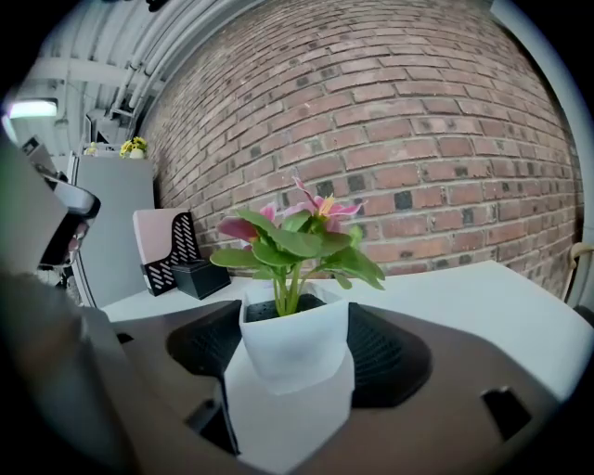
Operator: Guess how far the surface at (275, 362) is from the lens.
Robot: approx. 65 mm
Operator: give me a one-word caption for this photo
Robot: houseplant
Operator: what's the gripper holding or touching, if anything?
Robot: it has a white pot with a pink-flowered plant between its black finger pads.
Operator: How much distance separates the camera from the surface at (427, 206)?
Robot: approx. 253 mm
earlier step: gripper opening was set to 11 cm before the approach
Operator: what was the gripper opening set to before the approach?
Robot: it was set to 11 cm.
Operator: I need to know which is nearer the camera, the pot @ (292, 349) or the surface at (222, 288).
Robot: the pot @ (292, 349)
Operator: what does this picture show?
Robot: a fisheye view of a pink-flowered plant in a white pot between gripper fingers, with a white table, a black mesh file holder and a brick wall behind it.
